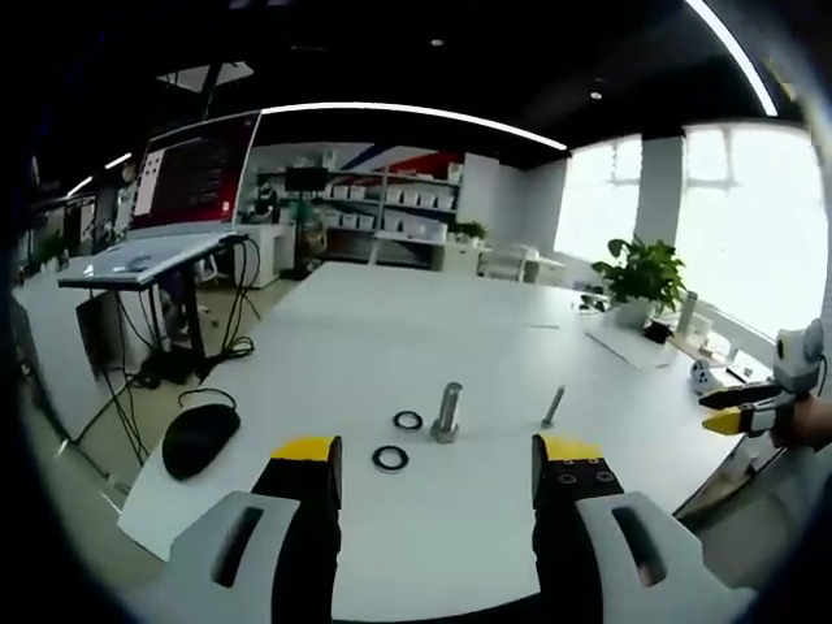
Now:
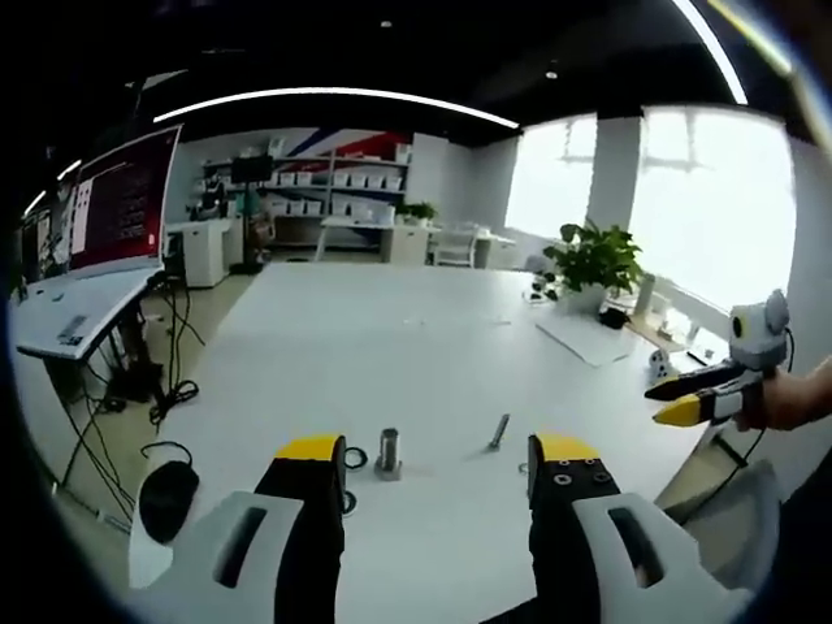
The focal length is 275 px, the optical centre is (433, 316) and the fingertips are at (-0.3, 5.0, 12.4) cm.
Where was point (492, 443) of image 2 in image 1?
[544, 420]
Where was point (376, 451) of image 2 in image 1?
[434, 414]
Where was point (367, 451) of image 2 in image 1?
[422, 415]
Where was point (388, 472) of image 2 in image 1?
[444, 433]
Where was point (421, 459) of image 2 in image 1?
[476, 427]
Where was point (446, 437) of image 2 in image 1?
[499, 411]
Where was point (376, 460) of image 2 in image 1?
[433, 422]
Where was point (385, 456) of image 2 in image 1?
[444, 418]
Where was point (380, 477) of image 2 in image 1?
[435, 438]
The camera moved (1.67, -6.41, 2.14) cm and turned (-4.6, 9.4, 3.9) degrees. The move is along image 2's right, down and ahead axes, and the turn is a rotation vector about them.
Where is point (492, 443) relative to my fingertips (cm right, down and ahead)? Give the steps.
In image 1: (544, 420)
Lens distortion: large, but it has little effect on this depth
With the camera's turn undone = (544, 420) rotated by (4.6, -9.4, -3.9) degrees = (498, 385)
Shift in y = 385 - 443 = -58 px
Pixels from centre = 385 - 316 = 69 px
Depth = (focal length × move down - pixels from centre × move ahead) / shift = (275 × (-6.41) - 69 × 2.14) / (-58) = (-1762.75 - 147.66) / (-58) = -1910.41 / (-58) = 32.9 cm
Right of the camera ≈ 7.7 cm
Down from the camera ≈ 16.8 cm
Offset = (right, down, depth) - fingertips = (7.7, 16.8, 32.9) - (-0.3, 5.0, 12.4) = (8.0, 11.8, 20.5) cm
Would closing now pinch that exact spot? no
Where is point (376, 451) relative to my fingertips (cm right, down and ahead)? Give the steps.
In image 1: (434, 414)
Lens distortion: too large to triangulate
Depth by eye ≈ 30.2 cm
Right of the camera ≈ -7.0 cm
Down from the camera ≈ 16.6 cm
Offset = (right, down, depth) - fingertips = (-7.0, 16.6, 30.2) - (-0.3, 5.0, 12.4) = (-6.7, 11.6, 17.8) cm
Would closing now pinch that exact spot? no
